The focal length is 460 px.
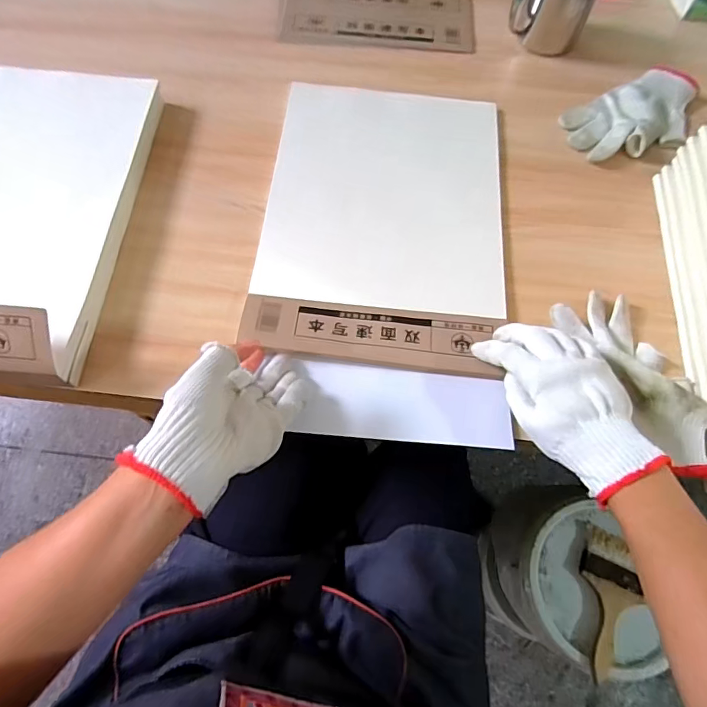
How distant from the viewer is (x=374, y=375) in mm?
445

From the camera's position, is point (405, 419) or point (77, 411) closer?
point (405, 419)

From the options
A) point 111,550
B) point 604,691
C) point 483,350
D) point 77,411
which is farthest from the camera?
point 77,411

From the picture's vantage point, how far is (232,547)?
1.617 ft

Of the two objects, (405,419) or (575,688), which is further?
(575,688)

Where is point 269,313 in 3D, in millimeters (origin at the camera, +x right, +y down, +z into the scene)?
(-81, -39, 447)

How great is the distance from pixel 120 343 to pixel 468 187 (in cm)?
41.2

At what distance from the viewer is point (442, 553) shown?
48.9cm

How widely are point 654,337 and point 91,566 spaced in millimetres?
533

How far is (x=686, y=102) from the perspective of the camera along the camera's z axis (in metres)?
0.60

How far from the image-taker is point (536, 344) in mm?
407

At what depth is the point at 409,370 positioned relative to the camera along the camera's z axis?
1.474 ft

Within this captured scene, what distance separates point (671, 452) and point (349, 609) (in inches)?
13.38

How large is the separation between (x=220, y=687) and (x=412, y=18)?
2.567 ft

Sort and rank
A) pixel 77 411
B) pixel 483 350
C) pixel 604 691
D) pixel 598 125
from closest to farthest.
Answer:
pixel 483 350
pixel 598 125
pixel 604 691
pixel 77 411

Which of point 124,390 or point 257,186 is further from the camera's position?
point 257,186

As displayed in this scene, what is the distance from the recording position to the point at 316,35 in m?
0.63

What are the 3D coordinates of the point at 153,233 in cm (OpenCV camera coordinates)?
(-21.4, -12.8, 49.1)

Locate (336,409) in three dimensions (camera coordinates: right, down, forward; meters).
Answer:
(-0.016, 0.051, 0.416)

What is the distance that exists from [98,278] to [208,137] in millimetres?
230

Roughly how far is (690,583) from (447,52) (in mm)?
659

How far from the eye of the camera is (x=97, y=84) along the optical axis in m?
0.51

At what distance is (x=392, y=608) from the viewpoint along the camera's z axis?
0.48m
